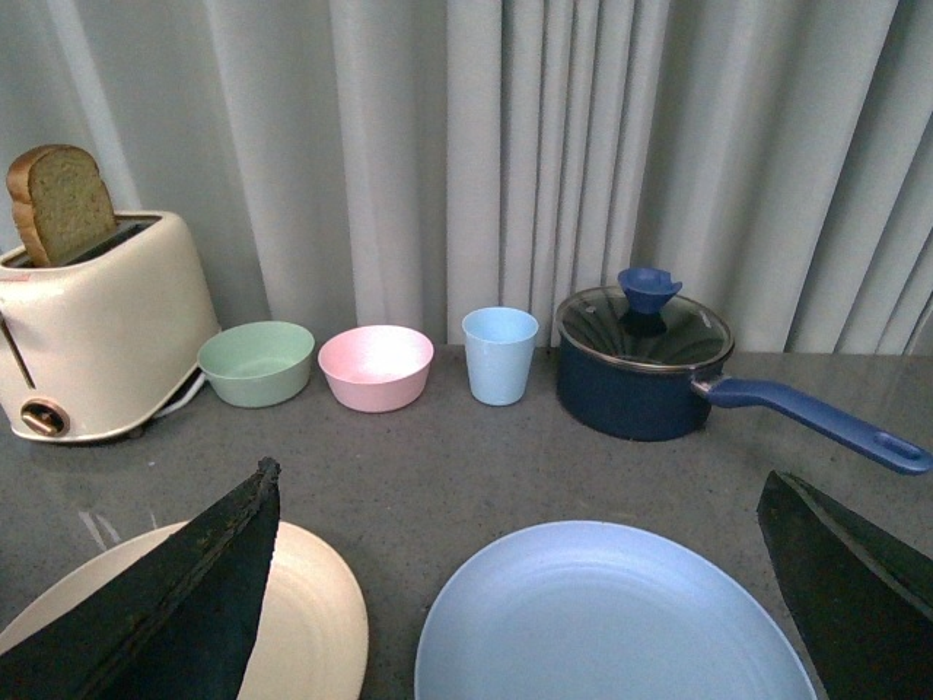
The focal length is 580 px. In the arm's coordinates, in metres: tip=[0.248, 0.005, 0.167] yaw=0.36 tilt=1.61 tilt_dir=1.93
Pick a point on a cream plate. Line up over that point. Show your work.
Cream plate: at (314, 620)
Where the gripper would land: below the picture
Gap right in the picture: about -0.111 m
Gap up in the picture: about 0.168 m
Picture right, in the arm's axes = (cos(yaw), sin(yaw)) = (cos(0.36), sin(0.36)) = (0.936, 0.352)
Picture up, in the arm's axes = (-sin(yaw), cos(yaw)) = (-0.352, 0.936)
Move = gap right * picture right + gap up * picture up = -0.111 * (0.936, 0.352) + 0.168 * (-0.352, 0.936) = (-0.163, 0.118) m
Target = tip + move = (0.248, 0.005) + (-0.163, 0.118) = (0.085, 0.123) m
Distance to move = sqrt((-0.163)^2 + 0.118^2) = 0.201 m
Lined up before the move (within 0.02 m)? 0.201 >= 0.02, so no
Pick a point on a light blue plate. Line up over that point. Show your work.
Light blue plate: at (613, 620)
Where the gripper would land: below the picture
Gap right in the picture: about 0.081 m
Gap up in the picture: about 0.177 m
Picture right, in the arm's axes = (cos(yaw), sin(yaw)) = (cos(0.36), sin(0.36)) = (0.936, 0.352)
Picture up, in the arm's axes = (-sin(yaw), cos(yaw)) = (-0.352, 0.936)
Move = gap right * picture right + gap up * picture up = 0.081 * (0.936, 0.352) + 0.177 * (-0.352, 0.936) = (0.014, 0.194) m
Target = tip + move = (0.248, 0.005) + (0.014, 0.194) = (0.262, 0.199) m
Distance to move = sqrt(0.014^2 + 0.194^2) = 0.195 m
Lined up before the move (within 0.02 m)? 0.195 >= 0.02, so no
